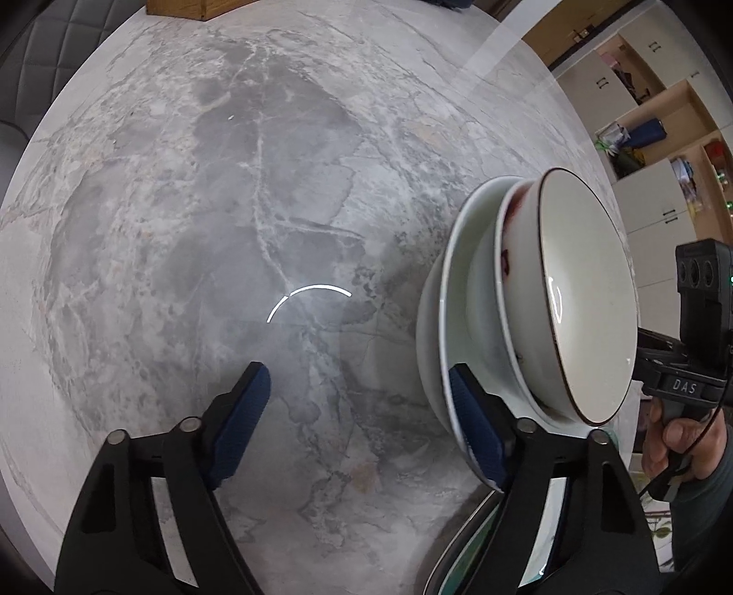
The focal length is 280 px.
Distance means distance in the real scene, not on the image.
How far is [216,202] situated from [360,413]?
0.478 feet

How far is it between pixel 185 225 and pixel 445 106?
0.824ft

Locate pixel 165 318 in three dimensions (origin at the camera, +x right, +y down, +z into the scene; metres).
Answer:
(-0.102, 0.013, 0.124)

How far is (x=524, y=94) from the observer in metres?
0.31

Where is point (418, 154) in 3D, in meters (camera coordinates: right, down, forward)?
(0.047, -0.109, 0.197)

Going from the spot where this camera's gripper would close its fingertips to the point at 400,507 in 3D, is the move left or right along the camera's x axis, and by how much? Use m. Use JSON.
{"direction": "right", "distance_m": 0.028}

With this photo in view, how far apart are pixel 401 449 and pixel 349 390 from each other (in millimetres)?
51

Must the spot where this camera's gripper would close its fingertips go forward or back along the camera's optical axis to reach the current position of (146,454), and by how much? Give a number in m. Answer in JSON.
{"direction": "back", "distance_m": 0.072}

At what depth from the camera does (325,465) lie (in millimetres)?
136

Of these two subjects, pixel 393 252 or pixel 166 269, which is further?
pixel 393 252

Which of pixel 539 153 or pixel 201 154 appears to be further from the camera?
pixel 539 153

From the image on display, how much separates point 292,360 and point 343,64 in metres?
0.25

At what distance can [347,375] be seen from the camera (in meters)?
0.15

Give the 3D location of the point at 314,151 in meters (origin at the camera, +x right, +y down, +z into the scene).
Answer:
(-0.029, -0.095, 0.169)

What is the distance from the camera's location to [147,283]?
0.12m

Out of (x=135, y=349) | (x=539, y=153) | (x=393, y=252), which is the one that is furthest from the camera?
(x=539, y=153)

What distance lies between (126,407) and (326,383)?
0.385ft

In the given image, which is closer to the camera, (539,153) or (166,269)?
(166,269)

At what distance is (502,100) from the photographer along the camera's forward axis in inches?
10.81

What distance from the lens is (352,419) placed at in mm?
146

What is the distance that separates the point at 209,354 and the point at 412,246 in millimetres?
137

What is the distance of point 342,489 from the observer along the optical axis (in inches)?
5.34

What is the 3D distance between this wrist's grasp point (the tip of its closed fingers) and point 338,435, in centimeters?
4.6

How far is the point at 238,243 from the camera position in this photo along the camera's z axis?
0.473ft

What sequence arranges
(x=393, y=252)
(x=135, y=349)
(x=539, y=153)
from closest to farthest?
(x=135, y=349)
(x=393, y=252)
(x=539, y=153)

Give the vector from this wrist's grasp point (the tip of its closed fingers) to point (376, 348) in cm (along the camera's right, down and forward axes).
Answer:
(1.1, -0.4, 2.8)

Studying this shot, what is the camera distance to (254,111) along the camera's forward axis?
0.529 ft
